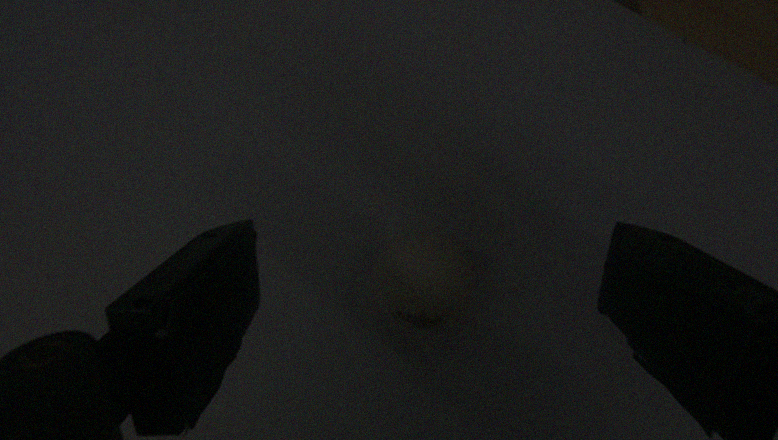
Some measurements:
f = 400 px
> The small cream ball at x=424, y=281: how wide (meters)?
0.038m
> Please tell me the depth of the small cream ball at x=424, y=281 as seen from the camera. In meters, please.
0.145m
